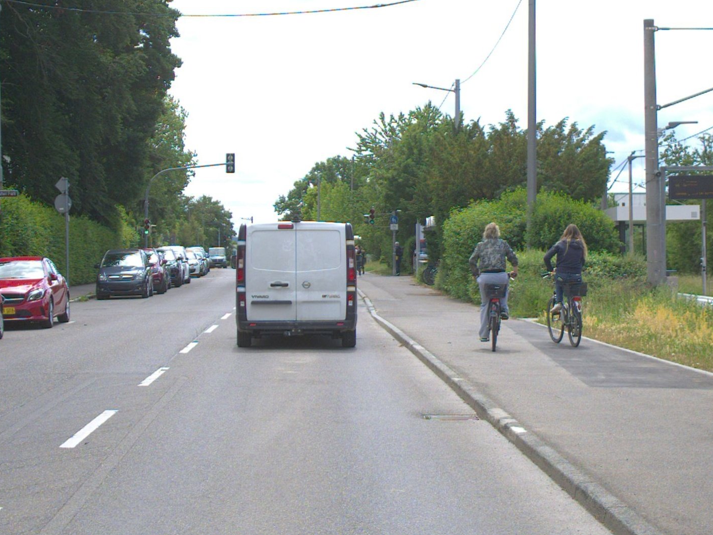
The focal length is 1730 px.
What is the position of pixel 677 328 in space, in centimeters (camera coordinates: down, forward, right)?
(95, 2746, 509)

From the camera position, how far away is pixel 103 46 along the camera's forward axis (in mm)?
70536

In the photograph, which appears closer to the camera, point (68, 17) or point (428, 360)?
point (428, 360)

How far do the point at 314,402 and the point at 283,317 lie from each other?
768 centimetres

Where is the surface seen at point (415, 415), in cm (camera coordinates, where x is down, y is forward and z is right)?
(141, 1666, 56)

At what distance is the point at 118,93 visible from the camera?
234 ft

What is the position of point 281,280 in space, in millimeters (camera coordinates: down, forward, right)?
(190, 25387, -1102)

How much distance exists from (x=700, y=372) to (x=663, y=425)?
21.1 feet

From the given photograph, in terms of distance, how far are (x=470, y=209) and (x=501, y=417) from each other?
1635 inches

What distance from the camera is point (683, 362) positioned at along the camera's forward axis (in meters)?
22.8

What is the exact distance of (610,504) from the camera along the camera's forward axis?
1013 cm

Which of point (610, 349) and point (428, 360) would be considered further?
point (610, 349)

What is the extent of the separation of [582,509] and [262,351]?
15.6 metres

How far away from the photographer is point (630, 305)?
3362 cm

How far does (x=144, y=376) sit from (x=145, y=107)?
49425 mm

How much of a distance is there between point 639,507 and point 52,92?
5804cm

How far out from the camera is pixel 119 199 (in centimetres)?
7888

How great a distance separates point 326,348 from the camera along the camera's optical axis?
27064mm

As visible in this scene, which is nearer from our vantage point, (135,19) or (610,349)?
(610,349)

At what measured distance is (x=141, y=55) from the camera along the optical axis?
69933mm

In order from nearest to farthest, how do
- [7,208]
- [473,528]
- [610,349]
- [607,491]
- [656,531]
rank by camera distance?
[656,531] → [473,528] → [607,491] → [610,349] → [7,208]

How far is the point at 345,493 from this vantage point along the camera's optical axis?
36.8 ft

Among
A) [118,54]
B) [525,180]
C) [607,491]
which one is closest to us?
[607,491]
